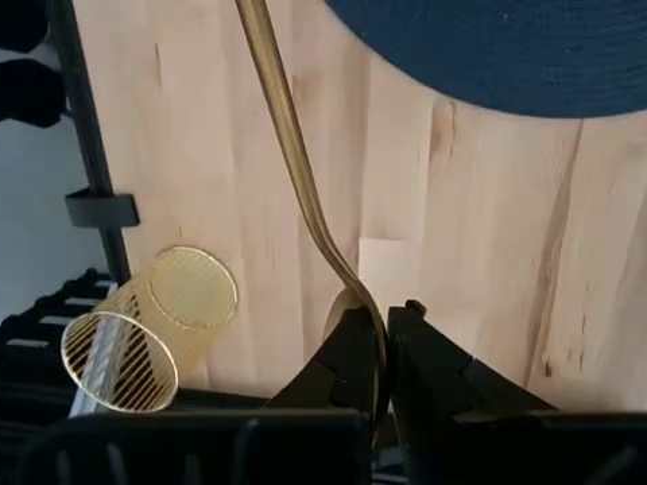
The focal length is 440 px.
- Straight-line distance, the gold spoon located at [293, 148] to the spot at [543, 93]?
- About 219 mm
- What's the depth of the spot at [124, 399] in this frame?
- About 348 mm
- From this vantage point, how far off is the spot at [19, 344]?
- About 472 mm
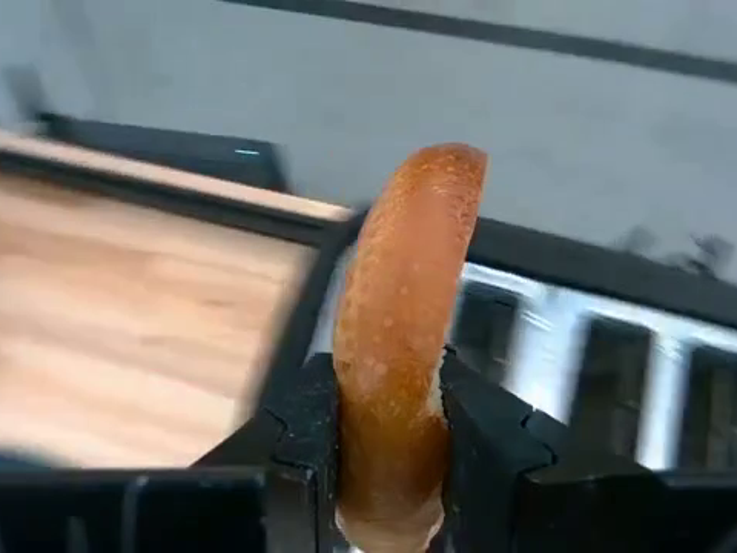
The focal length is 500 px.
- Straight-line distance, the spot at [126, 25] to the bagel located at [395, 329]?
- About 1954 mm
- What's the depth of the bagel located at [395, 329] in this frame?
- About 90 mm
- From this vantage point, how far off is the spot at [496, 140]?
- About 1451 mm
